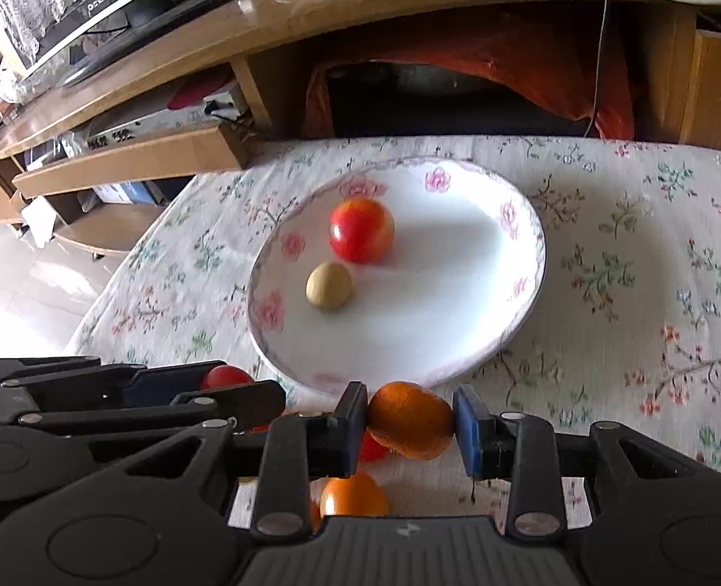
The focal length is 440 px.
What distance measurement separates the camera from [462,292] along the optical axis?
0.842 ft

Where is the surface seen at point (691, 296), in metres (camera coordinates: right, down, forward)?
(0.192, 0.002, 0.203)

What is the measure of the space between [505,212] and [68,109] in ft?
1.88

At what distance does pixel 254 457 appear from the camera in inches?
3.47

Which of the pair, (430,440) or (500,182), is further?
(500,182)

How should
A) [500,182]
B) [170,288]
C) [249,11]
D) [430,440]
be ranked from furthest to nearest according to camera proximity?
[249,11] → [170,288] → [500,182] → [430,440]

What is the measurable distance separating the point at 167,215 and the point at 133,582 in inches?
17.29

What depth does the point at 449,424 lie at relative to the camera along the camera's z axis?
0.13m

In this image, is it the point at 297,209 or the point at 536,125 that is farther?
the point at 536,125

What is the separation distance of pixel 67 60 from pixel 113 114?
2.087 ft

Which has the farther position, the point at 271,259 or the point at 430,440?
the point at 271,259

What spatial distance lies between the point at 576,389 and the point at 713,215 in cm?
16.7

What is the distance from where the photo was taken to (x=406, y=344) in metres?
0.25

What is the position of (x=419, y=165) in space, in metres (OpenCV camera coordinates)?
(0.041, -0.091, 0.303)

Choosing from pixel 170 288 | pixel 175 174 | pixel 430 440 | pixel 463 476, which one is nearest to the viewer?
pixel 430 440

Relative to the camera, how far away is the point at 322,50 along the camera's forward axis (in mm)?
439

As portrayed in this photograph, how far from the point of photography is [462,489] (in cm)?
19.6

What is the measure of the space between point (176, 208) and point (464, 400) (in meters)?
0.40

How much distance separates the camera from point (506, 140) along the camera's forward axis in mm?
336

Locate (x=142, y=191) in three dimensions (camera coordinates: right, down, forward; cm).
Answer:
(-40.4, -18.4, 71.8)

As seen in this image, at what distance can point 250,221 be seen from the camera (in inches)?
14.93

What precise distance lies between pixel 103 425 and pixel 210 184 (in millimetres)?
379

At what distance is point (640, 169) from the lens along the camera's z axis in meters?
0.27
